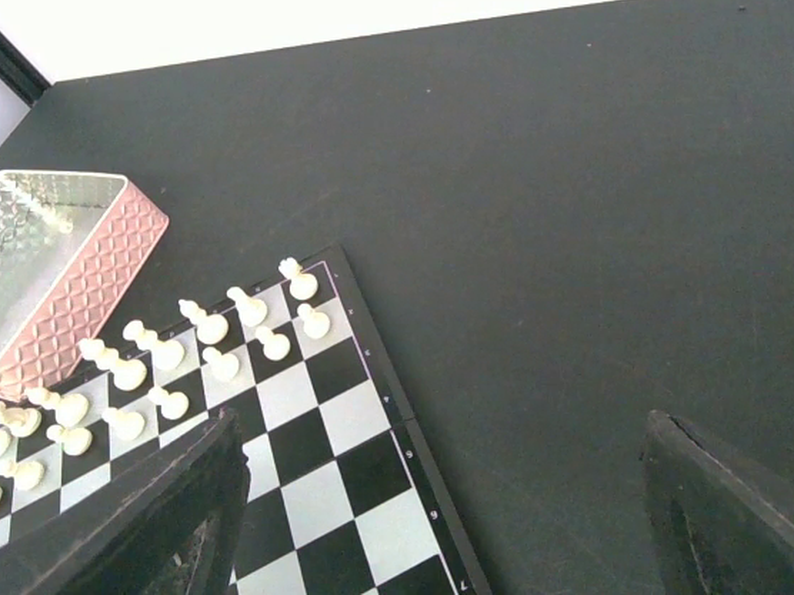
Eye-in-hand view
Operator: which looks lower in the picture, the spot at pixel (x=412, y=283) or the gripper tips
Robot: the gripper tips
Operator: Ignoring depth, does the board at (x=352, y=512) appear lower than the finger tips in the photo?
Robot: yes
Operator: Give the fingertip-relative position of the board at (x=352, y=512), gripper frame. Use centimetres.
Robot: 4.1cm to the left; 15.8cm down; 11.5cm forward
